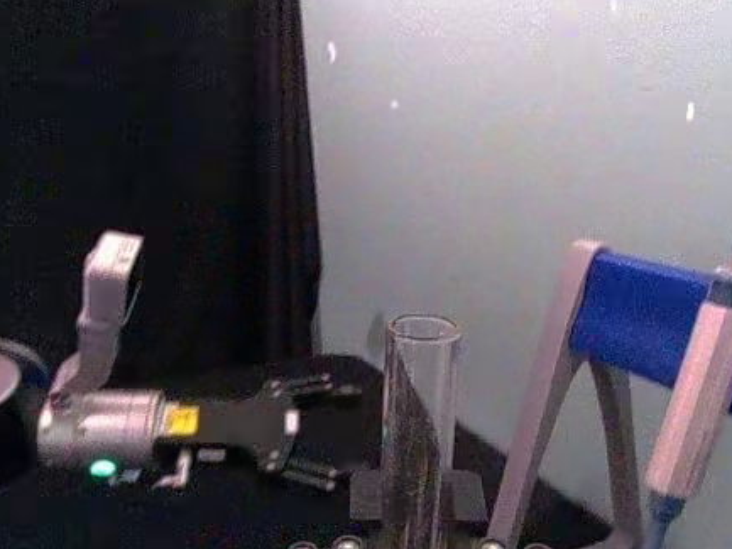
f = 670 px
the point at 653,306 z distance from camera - 394 mm
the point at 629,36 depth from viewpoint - 522 mm
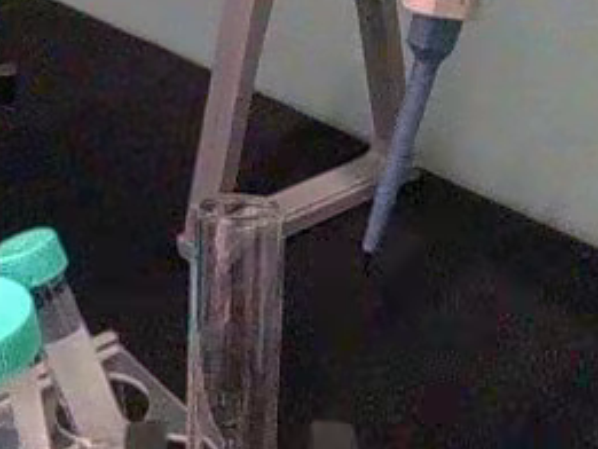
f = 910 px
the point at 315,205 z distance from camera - 517 mm
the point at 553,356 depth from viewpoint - 424 mm
